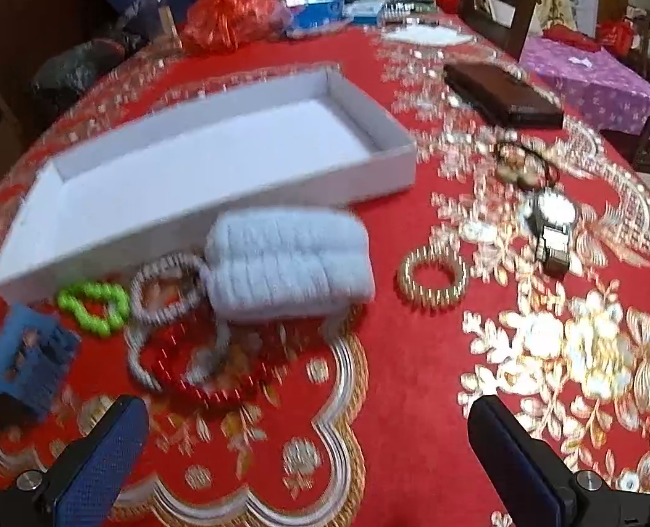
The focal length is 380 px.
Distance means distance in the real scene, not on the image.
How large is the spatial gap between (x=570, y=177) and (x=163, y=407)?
1.130 ft

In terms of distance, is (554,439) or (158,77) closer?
(554,439)

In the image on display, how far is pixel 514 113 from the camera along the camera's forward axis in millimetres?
324

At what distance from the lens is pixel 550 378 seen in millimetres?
160

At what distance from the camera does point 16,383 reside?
6.10 inches

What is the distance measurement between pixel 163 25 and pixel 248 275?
2.847 feet

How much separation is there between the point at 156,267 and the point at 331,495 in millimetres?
172

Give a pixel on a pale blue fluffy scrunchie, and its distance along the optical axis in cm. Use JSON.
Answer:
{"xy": [286, 259], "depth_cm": 16.9}

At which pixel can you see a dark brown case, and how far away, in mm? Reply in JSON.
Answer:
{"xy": [503, 93], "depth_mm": 352}

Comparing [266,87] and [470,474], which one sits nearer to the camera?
[470,474]

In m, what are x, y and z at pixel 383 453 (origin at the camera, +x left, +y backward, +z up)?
(-0.026, -0.148, -0.081)

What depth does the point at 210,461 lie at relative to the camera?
151 mm

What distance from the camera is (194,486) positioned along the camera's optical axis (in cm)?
14.2

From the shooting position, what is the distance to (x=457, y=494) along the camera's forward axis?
0.131m

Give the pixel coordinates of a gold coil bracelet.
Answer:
(431,275)

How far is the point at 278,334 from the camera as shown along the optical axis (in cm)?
19.5

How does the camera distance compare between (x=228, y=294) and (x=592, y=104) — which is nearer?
(x=228, y=294)

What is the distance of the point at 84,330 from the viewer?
0.692 ft

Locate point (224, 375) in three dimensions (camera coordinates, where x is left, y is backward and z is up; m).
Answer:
(0.051, -0.182, -0.056)

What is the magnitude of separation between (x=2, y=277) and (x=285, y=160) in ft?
0.857
